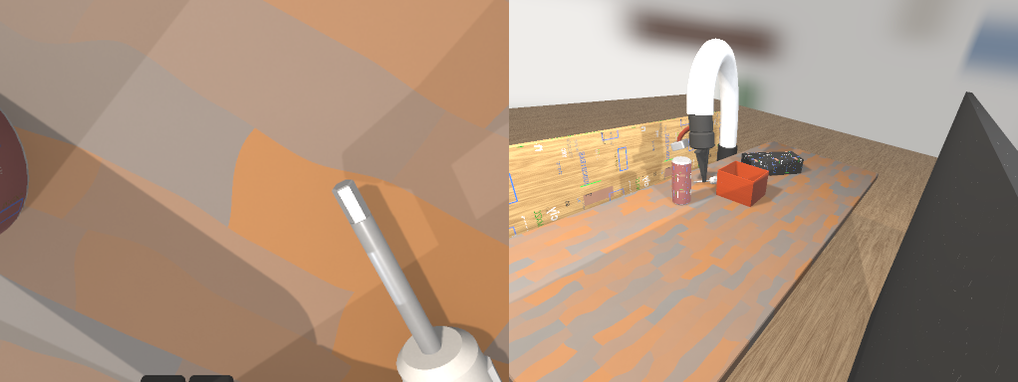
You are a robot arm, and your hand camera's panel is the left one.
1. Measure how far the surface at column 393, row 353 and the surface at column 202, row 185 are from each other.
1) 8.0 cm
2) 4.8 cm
1
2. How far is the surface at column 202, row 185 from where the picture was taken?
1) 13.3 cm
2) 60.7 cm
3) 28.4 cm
1
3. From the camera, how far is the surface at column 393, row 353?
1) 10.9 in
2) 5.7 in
2
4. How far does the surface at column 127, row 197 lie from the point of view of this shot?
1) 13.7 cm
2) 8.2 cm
1
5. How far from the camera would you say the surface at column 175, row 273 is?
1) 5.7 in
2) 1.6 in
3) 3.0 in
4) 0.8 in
1
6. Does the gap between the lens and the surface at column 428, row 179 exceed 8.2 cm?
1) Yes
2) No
1
